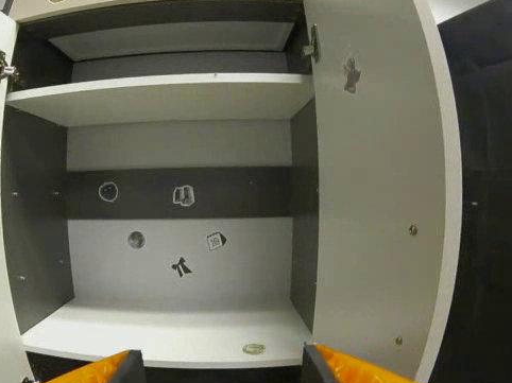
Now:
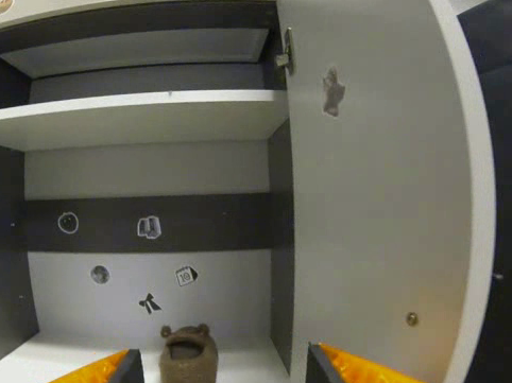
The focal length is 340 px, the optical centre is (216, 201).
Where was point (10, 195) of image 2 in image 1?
[54, 166]
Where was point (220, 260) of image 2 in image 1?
[247, 226]
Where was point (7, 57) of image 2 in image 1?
[56, 41]
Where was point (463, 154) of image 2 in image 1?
[436, 114]
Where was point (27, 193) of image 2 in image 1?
[68, 165]
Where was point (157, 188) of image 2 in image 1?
[191, 161]
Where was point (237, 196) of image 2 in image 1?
[263, 170]
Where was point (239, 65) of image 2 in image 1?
[266, 53]
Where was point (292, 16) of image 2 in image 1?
[316, 14]
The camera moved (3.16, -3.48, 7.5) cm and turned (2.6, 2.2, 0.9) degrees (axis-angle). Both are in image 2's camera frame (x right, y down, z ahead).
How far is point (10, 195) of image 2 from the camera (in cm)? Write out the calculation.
Match in image 1: (54, 166)
Lens distortion: too large to triangulate
Estimated depth ≈ 57.5 cm
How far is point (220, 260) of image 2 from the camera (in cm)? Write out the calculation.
Match in image 1: (247, 226)
Lens distortion: too large to triangulate
Estimated depth ≈ 65.4 cm
